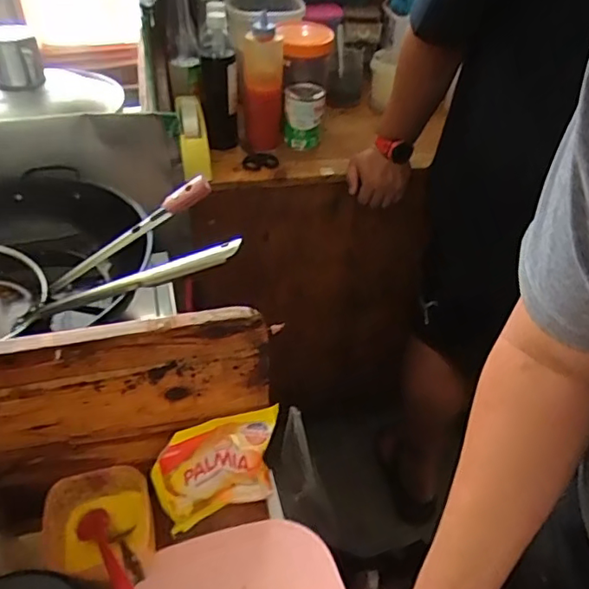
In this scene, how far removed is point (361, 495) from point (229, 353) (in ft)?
3.082

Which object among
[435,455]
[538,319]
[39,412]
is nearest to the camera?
[538,319]

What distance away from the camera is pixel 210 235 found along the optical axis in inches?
39.68

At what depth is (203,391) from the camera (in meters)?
0.537

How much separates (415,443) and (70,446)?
98.4cm

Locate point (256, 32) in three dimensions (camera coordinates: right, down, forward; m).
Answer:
(-0.063, -0.439, 0.941)

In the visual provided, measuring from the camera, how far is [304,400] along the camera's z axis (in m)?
1.255

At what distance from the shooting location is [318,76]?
3.466ft

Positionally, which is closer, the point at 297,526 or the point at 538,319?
the point at 538,319

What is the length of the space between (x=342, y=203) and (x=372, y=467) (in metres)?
0.648

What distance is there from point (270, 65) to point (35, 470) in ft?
2.453

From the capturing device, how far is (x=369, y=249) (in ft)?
3.709

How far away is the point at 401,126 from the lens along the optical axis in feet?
3.154

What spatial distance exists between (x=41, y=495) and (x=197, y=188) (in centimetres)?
37.5

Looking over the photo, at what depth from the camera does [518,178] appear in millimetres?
918

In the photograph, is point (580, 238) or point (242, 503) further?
point (242, 503)

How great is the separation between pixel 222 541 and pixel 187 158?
60.1 centimetres

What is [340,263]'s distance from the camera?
3.718 feet

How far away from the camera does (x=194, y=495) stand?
1.932 feet

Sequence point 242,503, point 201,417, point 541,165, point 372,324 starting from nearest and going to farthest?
point 201,417 → point 242,503 → point 541,165 → point 372,324

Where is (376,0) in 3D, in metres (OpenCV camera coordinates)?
(0.178, -0.639, 1.221)

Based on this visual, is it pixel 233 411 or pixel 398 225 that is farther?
pixel 398 225

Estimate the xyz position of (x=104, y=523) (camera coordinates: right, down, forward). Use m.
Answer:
(-0.195, 0.235, 0.578)
